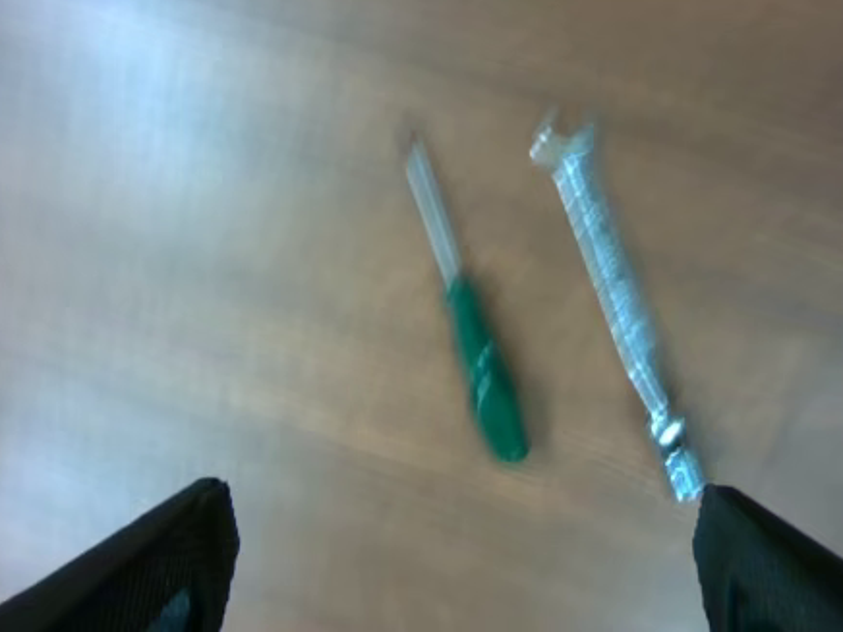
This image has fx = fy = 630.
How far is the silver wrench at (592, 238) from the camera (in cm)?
24.4
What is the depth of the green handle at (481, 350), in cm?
25.0
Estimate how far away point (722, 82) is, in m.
0.23
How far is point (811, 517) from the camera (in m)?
0.24
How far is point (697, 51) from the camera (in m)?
0.23
